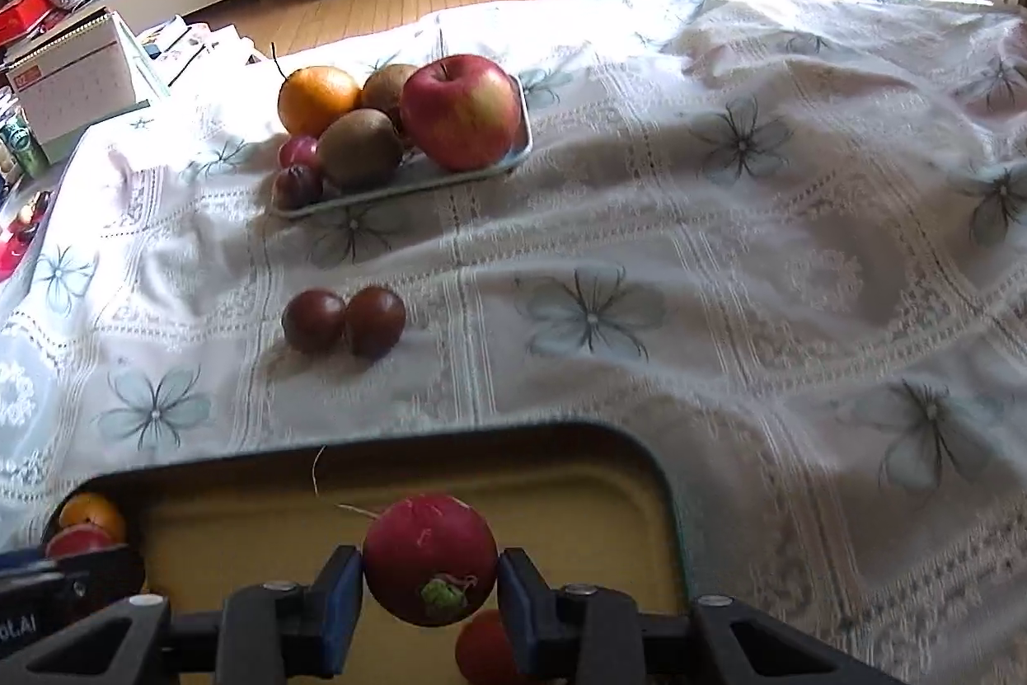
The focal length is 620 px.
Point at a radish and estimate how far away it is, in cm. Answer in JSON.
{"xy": [429, 560], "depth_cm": 12.9}
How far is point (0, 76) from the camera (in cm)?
230.3
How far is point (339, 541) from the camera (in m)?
0.269
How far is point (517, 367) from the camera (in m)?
0.306
